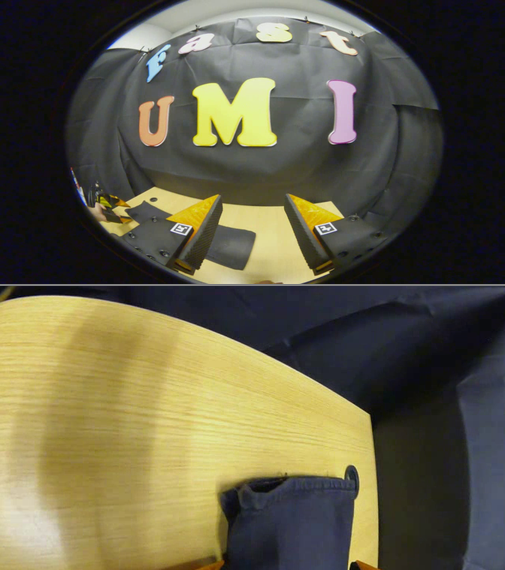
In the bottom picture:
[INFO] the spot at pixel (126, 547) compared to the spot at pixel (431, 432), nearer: spot at pixel (126, 547)
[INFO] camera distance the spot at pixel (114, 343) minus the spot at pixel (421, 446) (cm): -22.8
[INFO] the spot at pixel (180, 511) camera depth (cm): 13.1
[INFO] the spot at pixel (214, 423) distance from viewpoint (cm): 16.8
